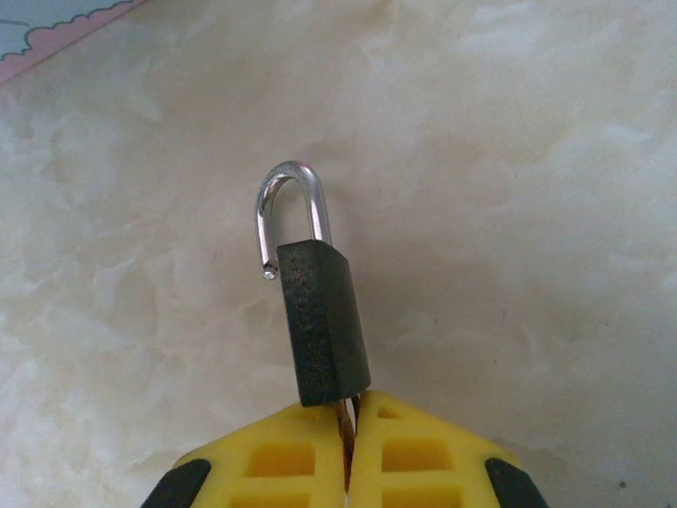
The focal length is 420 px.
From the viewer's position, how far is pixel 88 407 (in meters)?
0.145

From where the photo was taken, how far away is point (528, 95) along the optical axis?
9.7 cm

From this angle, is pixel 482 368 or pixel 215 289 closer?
pixel 482 368

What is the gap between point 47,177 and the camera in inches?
6.47

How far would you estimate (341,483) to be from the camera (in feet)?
0.193

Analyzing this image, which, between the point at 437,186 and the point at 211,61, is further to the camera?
the point at 211,61

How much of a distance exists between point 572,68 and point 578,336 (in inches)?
2.38

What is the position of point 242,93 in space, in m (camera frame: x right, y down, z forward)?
(-0.030, -0.052, 0.130)

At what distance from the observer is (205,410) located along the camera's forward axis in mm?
126

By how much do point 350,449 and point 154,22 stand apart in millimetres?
155

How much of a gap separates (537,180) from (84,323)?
154mm

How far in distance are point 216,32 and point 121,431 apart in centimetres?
13.6

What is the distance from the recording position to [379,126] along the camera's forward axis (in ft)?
0.365

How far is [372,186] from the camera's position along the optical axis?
0.111 meters

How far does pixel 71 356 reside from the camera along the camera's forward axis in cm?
15.1

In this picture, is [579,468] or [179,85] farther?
[179,85]

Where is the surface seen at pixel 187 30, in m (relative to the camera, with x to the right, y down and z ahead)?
(-0.052, -0.078, 0.141)

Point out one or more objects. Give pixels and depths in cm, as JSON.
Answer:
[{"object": "silver shackle", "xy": [288, 212], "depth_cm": 12.0}, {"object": "key", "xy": [346, 424], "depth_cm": 7.7}, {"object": "padlock", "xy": [323, 323], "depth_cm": 7.4}]
